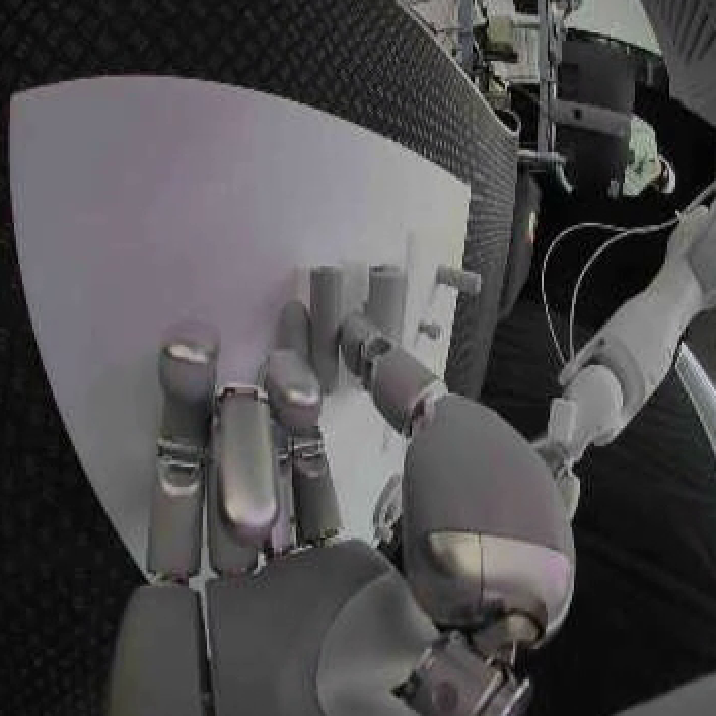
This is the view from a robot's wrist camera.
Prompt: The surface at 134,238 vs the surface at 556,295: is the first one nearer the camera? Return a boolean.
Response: true

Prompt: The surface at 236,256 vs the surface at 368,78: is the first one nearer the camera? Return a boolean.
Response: true

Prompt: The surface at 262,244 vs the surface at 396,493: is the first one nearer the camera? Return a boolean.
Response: true

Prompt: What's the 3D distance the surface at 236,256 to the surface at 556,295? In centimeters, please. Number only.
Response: 299.0

